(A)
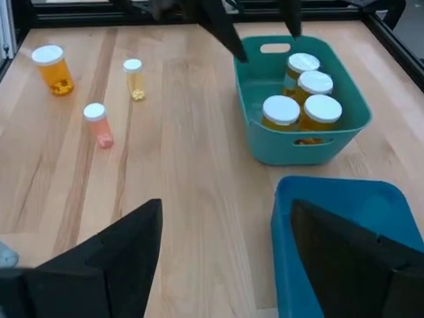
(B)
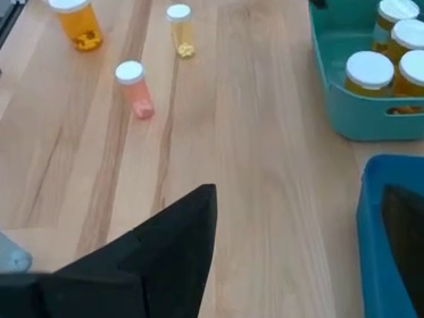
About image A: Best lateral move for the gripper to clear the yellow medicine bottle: left.
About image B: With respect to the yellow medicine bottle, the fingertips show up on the left side of the frame.
